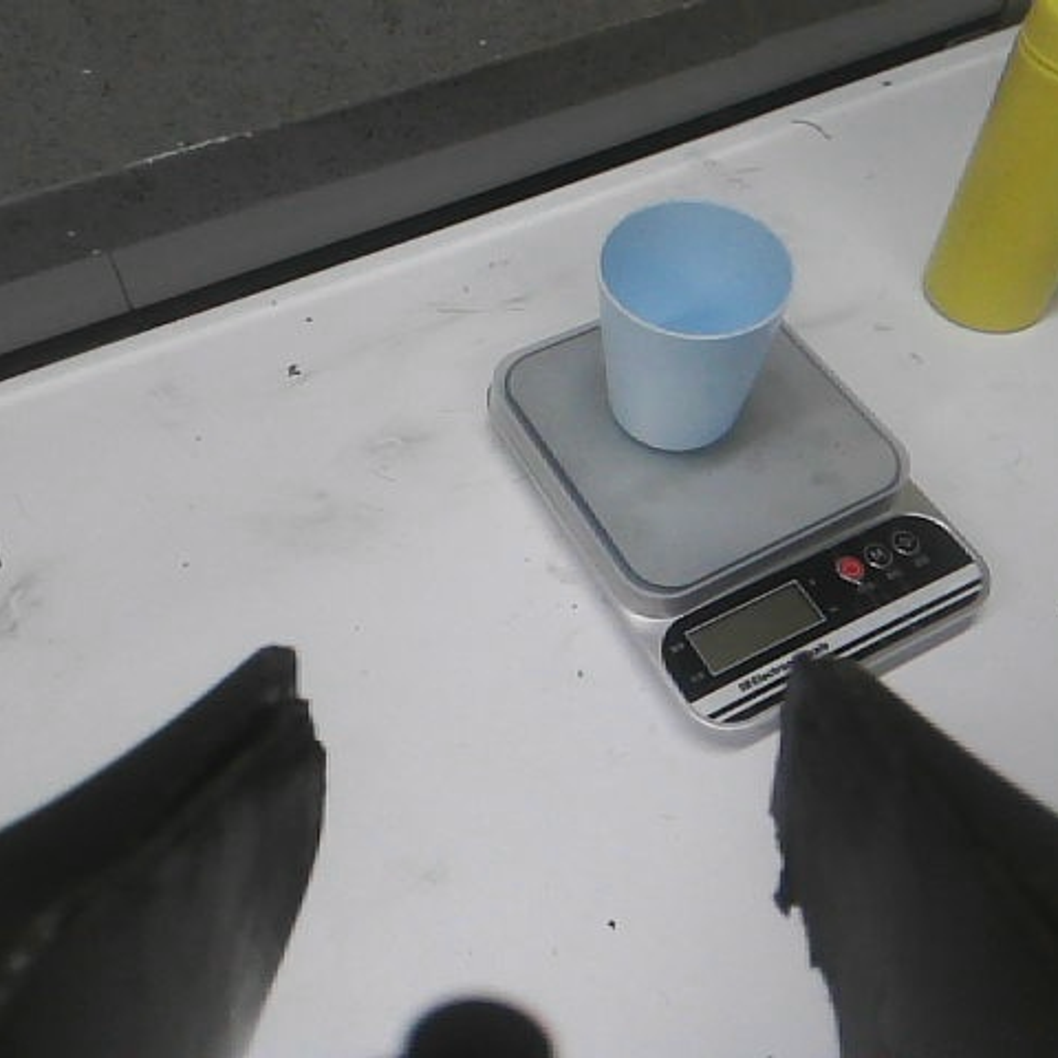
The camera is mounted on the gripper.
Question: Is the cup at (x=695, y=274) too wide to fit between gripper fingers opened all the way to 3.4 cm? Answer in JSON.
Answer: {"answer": true}

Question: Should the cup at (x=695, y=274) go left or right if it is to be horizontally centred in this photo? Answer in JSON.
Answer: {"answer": "left"}

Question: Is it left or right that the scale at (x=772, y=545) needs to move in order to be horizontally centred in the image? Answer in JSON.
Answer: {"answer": "left"}

